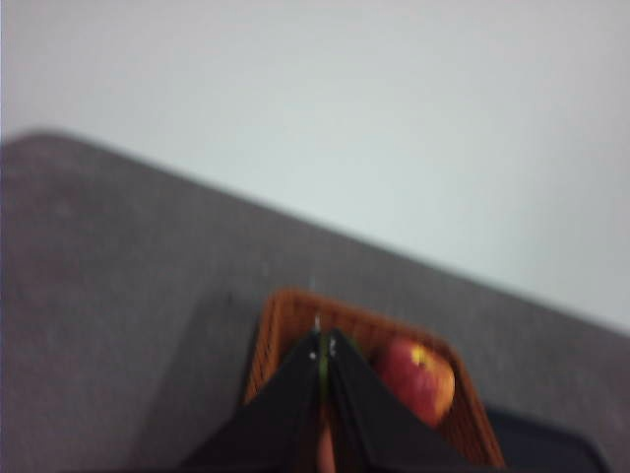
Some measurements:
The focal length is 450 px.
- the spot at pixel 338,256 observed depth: 0.683 m
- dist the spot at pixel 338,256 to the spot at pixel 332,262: 0.030 m
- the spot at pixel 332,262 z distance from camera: 0.655 m
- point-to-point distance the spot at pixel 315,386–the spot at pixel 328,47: 0.624 m
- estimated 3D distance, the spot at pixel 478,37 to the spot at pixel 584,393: 0.513 m
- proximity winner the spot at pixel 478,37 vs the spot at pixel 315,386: the spot at pixel 315,386
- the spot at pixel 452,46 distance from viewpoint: 0.645 m
